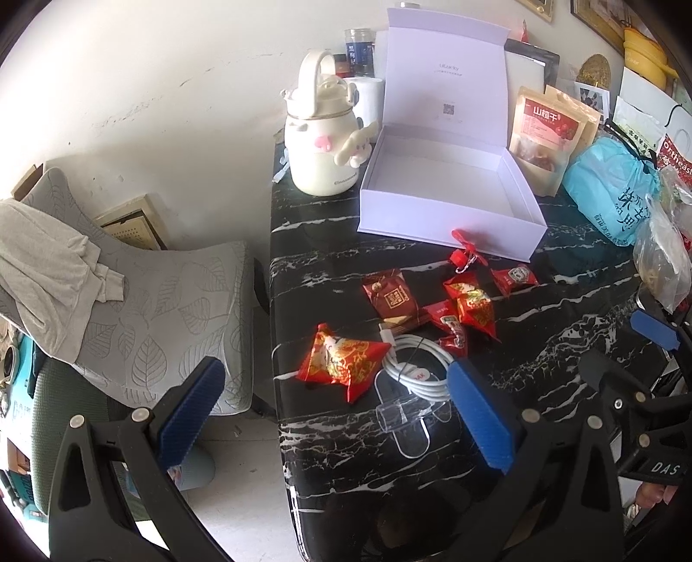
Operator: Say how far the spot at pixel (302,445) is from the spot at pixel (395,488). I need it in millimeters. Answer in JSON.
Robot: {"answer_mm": 79}
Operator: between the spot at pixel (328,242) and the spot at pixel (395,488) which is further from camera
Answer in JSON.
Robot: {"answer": "spot at pixel (328,242)"}
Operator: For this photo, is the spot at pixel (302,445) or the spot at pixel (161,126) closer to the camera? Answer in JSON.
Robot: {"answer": "spot at pixel (302,445)"}
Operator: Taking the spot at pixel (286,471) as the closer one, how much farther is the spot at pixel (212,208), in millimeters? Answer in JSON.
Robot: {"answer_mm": 538}
